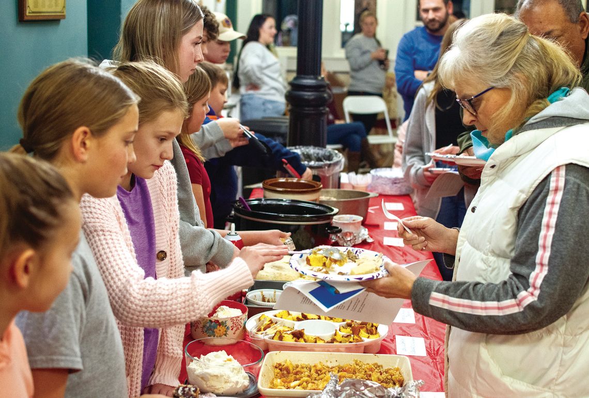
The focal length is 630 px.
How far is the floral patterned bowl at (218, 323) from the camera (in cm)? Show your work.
Edge pixels: (190, 323), (245, 323)
True span ≈ 15.6 cm
Apparent span = 245 - 190 = 55 px
Depth = focal length · true span / apparent span = 630 · 15.6 / 55 = 178.7 cm
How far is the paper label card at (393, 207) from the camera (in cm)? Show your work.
Edge pixels: (385, 206), (404, 206)
True span ≈ 10.9 cm
Apparent span = 404 - 385 = 19 px
Depth = focal length · true span / apparent span = 630 · 10.9 / 19 = 361.4 cm
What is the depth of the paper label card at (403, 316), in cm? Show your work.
Edge pixels: (393, 320), (415, 320)
True span ≈ 7.5 cm
Apparent span = 415 - 393 = 22 px
Depth = focal length · true span / apparent span = 630 · 7.5 / 22 = 214.8 cm
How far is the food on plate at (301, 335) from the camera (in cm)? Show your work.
Edge pixels: (256, 323), (380, 334)
True span ≈ 37.3 cm
Apparent span = √((380 - 256)² + (334 - 323)²) = 124 px
Depth = focal length · true span / apparent span = 630 · 37.3 / 124 = 189.5 cm
